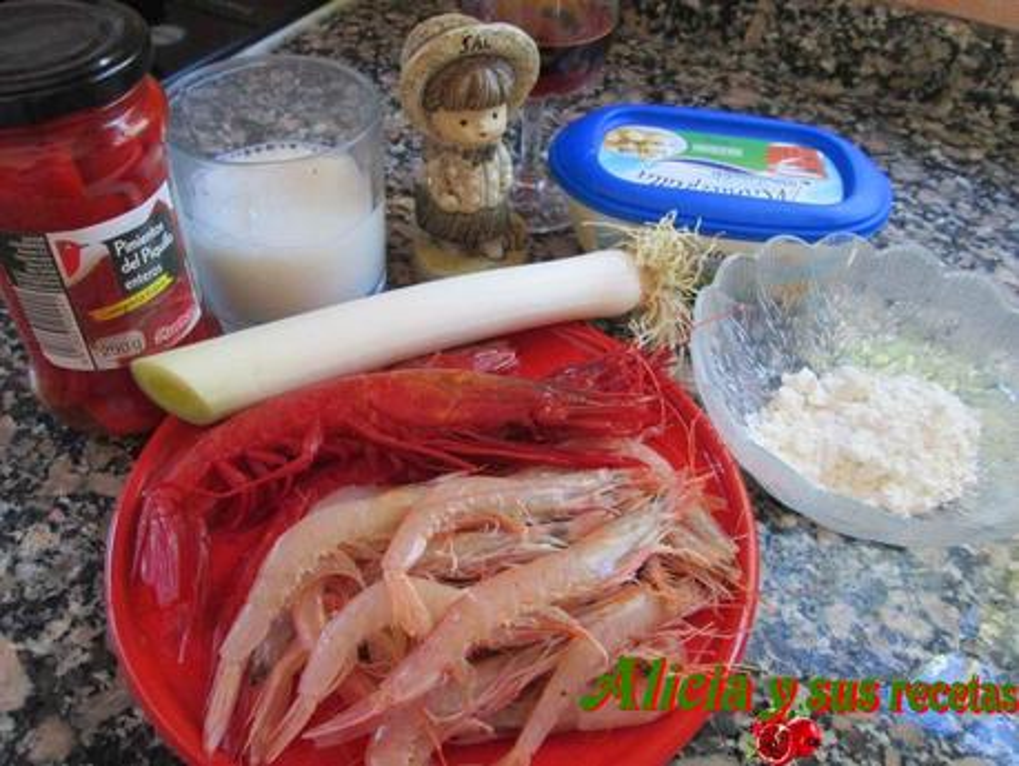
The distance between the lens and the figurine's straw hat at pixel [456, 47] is 48.8 centimeters.
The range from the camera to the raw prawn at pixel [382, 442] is 49.0 centimeters.
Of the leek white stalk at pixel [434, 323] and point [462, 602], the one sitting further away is the leek white stalk at pixel [434, 323].
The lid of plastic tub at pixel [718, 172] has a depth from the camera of 56.1 centimeters.
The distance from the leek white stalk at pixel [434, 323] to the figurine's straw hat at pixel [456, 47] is 9.6 centimeters.
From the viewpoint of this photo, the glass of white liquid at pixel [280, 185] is 52.1 centimeters away.
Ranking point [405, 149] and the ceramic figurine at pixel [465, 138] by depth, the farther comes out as point [405, 149].
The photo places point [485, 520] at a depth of 46.4 centimeters.
